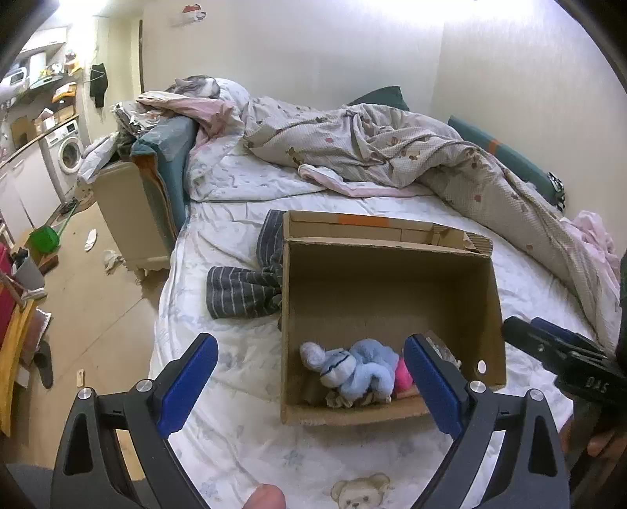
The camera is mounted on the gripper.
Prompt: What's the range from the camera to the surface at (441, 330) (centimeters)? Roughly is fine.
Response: 33 cm.

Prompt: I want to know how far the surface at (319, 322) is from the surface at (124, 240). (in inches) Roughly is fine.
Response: 35 in.

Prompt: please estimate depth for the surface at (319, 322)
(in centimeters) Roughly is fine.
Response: 32 cm.

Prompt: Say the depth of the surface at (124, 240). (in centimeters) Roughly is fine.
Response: 75 cm.

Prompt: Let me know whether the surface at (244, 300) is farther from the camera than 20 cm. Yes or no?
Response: Yes.

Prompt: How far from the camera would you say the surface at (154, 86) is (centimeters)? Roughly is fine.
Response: 100 cm.

